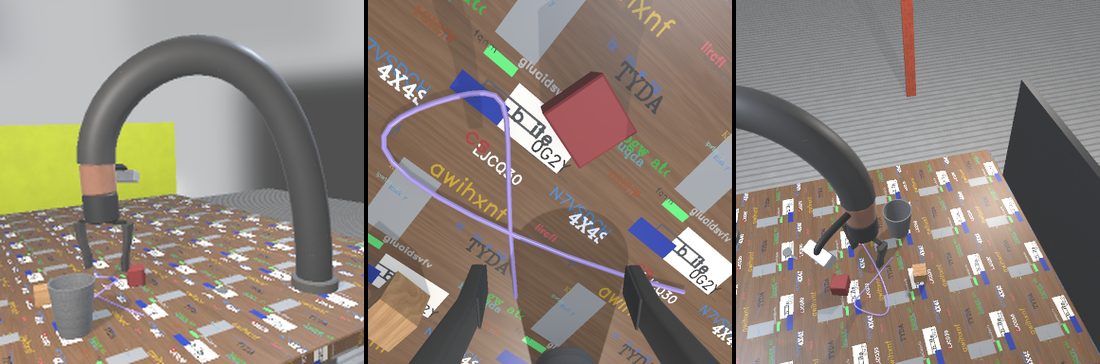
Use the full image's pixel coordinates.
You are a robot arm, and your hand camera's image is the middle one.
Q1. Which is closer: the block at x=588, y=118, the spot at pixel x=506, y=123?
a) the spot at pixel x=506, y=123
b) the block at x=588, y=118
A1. b

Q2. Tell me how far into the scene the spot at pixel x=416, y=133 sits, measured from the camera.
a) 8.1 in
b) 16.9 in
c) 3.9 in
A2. a

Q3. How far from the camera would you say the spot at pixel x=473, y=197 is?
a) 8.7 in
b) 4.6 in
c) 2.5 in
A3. a

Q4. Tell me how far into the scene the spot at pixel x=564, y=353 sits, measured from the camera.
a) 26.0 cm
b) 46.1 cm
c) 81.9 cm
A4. a

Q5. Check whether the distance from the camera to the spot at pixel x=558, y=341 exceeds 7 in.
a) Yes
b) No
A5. a

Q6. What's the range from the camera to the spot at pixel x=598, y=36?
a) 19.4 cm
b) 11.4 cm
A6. a

